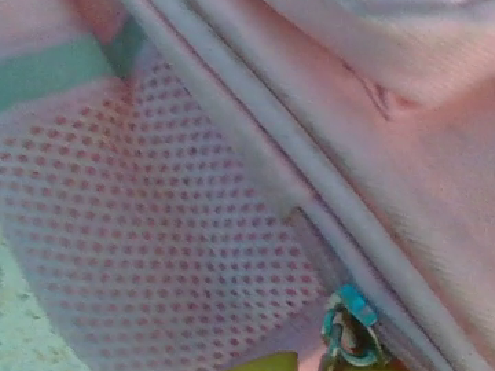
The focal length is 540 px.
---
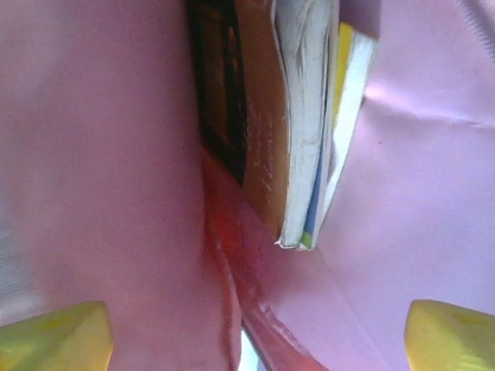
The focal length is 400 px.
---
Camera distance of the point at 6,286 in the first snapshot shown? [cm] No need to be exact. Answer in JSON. {"answer_cm": 18}
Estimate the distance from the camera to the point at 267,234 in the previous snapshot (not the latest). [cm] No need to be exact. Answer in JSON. {"answer_cm": 10}
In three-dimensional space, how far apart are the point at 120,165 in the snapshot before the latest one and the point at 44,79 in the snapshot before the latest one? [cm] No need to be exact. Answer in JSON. {"answer_cm": 2}
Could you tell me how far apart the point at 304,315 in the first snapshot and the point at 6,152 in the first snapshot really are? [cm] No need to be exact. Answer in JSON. {"answer_cm": 7}
